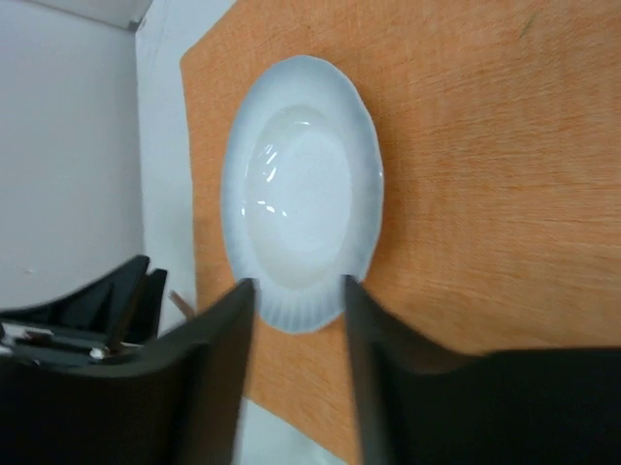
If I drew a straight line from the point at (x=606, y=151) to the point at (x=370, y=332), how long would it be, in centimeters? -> 12.8cm
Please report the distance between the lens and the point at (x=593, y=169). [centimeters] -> 15.0cm
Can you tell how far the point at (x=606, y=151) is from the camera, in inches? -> 5.8in
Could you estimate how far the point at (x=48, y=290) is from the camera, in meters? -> 0.643m
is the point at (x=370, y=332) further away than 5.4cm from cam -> yes
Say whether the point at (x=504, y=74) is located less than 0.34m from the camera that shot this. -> yes
